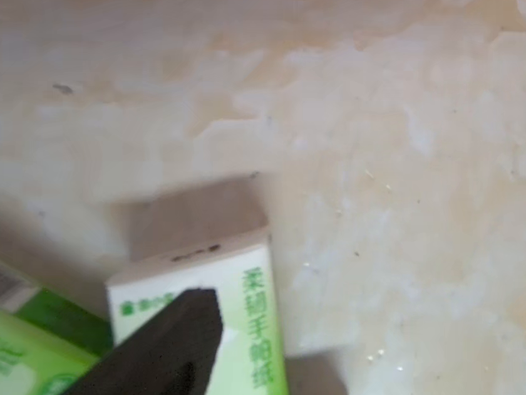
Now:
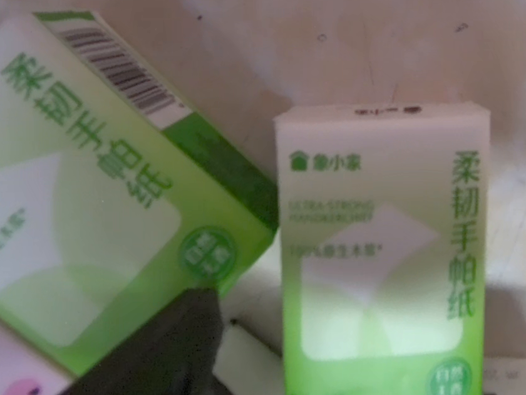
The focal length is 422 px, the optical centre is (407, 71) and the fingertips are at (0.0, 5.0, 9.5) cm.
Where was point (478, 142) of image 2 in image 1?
[260, 261]
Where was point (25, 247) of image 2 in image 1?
out of view
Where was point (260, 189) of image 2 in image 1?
[102, 334]
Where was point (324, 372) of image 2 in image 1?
out of view
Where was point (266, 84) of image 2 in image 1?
[102, 250]
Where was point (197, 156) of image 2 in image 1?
[46, 324]
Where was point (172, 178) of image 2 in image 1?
[26, 347]
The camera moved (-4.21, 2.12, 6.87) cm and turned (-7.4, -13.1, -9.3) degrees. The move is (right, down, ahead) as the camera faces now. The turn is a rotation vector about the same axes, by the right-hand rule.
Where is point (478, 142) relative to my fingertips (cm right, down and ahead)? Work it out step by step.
Same point in image 1: (260, 261)
Lens distortion: small
Without the rotation = (260, 261) rotated by (7.4, 13.1, 9.3) degrees = (344, 174)
Parallax in x = 344 - 478 = -134 px
Pixels from centre = 344 - 407 = -63 px
Depth = (focal length * move right - pixels from centre * move ahead) / parallax = (422 * (-4.21) - (-63) * 6.87) / (-134) = (-1776.62 - (-432.81)) / (-134) = -1343.81 / (-134) = 10.0 cm
Right of the camera = (x - centre x) * depth / focal length = (478 - 407) * 10.0 / 422 = 1.7 cm
Down from the camera = (y - centre y) * depth / focal length = (142 - 71) * 10.0 / 422 = 1.7 cm
From the fingertips = (right, down, depth) - fingertips = (1.7, 1.7, 10.0) - (0.0, 5.0, 9.5) = (1.7, -3.3, 0.5) cm
Would the fingertips close on that exact spot? no
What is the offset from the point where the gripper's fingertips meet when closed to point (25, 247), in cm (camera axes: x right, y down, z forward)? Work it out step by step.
Same point in image 1: out of view, so can't triangulate
Depth by eye ~ 8.9 cm
Right of the camera ~ -8.1 cm
Down from the camera ~ 3.5 cm
From the fingertips = (right, down, depth) - fingertips = (-8.1, 3.5, 8.9) - (0.0, 5.0, 9.5) = (-8.1, -1.5, -0.6) cm
Would the fingertips close on that exact spot? no
